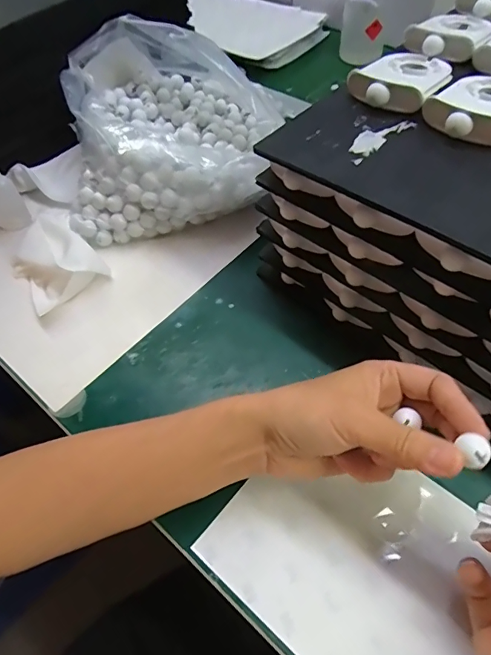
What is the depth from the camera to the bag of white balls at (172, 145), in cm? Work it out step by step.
Edges: (125, 15), (125, 244)
True size parallel to the image plane ≈ 23.3 cm
Size in the image = 244 − 15 = 229 px
Focal length ≈ 450 px
Distance from the camera = focal length × true size ÷ size in the image = 450 × 23.3 ÷ 229 = 45.8 cm
